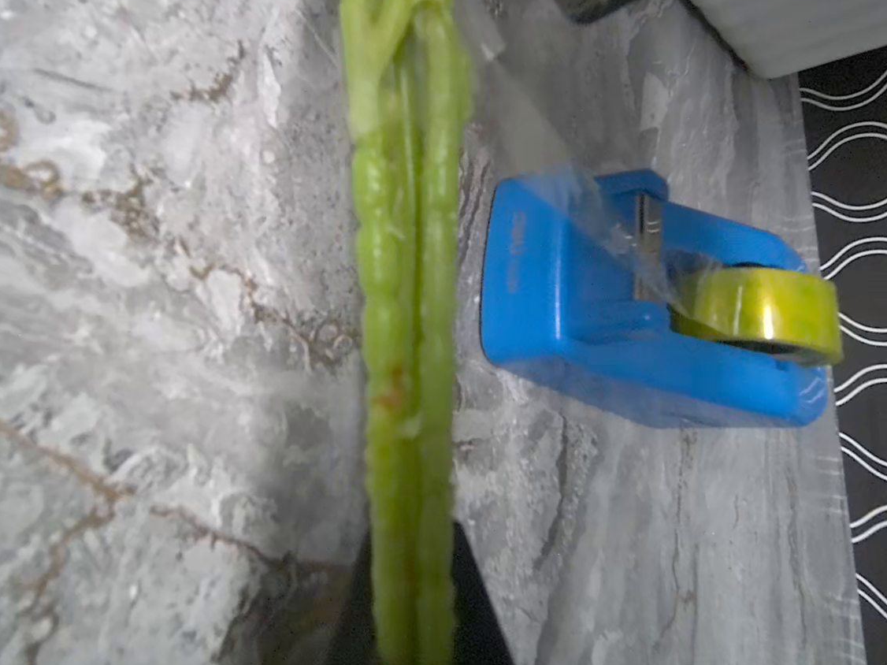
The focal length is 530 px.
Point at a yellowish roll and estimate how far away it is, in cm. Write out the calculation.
Pixel: (757, 308)
Opposite edges: (753, 348), (772, 268)
Size in pixels = sqrt((772 - 753)^2 + (348 - 268)^2) = 82 px
Real size ≈ 2.1 cm
Distance = focal length * real size / size in pixels = 530 * 2.1 / 82 = 13.6 cm
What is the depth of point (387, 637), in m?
0.067
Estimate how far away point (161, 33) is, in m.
0.099
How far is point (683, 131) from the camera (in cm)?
24.4
